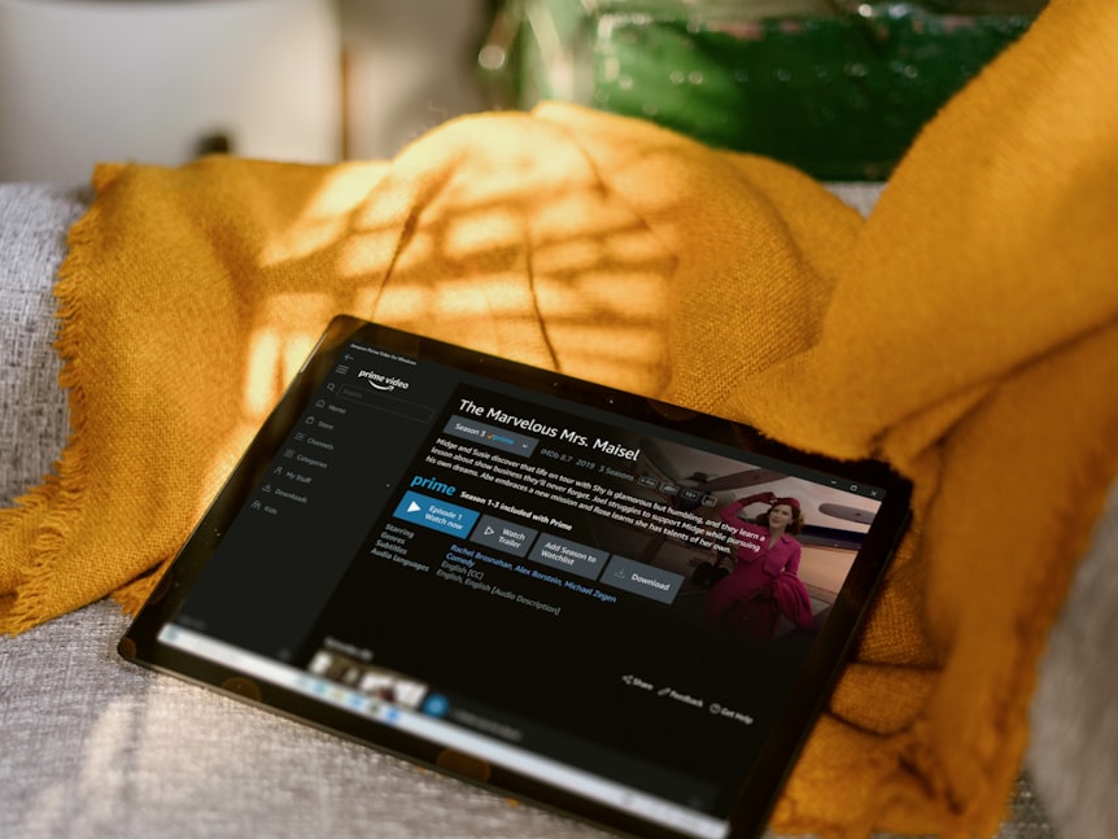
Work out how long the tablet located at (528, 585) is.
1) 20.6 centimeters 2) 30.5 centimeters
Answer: 2
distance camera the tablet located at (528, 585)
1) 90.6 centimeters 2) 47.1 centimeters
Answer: 1
